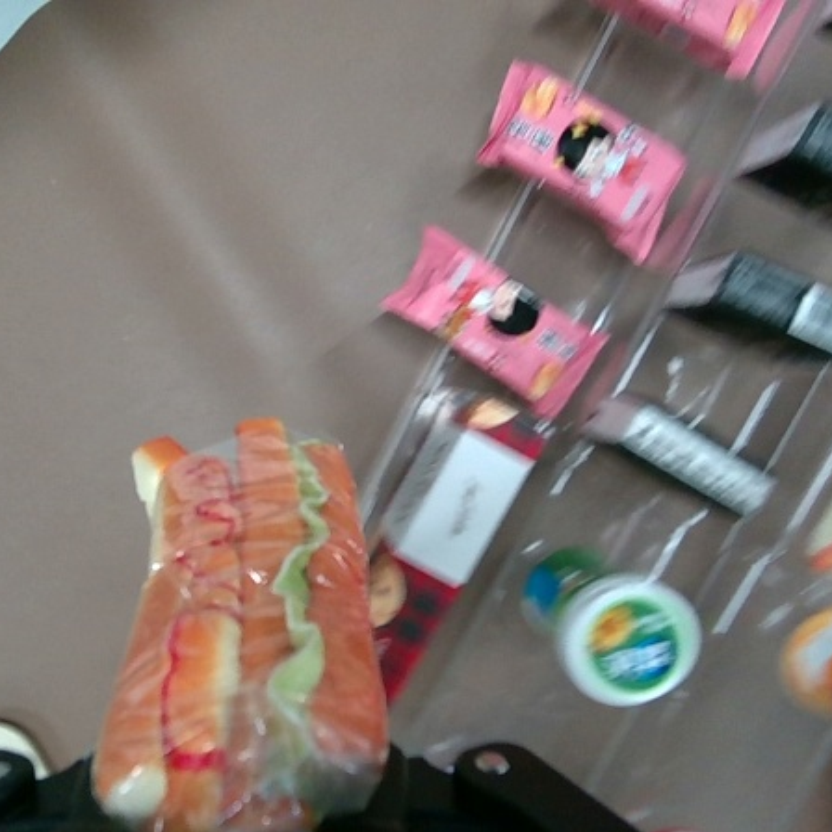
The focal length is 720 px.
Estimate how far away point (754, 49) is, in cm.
39.0
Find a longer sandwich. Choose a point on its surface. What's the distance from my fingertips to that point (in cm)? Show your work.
Where the fingertips would meet: pixel (267, 692), depth ≈ 15.5 cm
Longer sandwich: pixel (244, 732), depth ≈ 9.7 cm
Forward = object depth - fingertip depth = 9.7 - 15.5 = -5.8 cm
Right of the fingertips ≈ 0.0 cm
Down from the fingertips ≈ -1.4 cm
Distance = √(forward² + right² + down²) = √((-5.8)² + 0.0² + (-1.4)²) = 6.0 cm
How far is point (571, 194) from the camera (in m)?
0.403
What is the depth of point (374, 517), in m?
0.469
